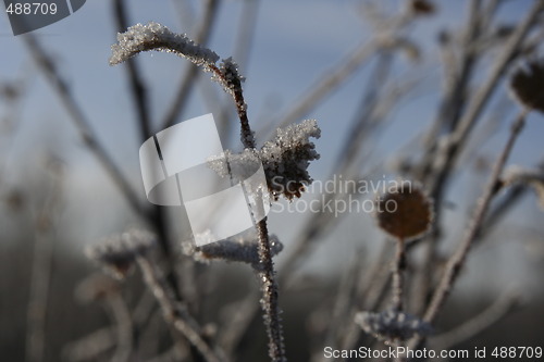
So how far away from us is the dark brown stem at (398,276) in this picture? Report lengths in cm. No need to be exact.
38
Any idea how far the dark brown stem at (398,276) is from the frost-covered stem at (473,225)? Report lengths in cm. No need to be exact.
6
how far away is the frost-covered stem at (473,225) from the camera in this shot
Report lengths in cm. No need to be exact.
42
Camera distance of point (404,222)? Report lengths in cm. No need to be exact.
39
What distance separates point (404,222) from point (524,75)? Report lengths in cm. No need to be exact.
12
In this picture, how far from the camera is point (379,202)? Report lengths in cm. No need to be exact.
39
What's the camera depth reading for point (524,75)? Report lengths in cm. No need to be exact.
45
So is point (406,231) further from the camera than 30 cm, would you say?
Yes
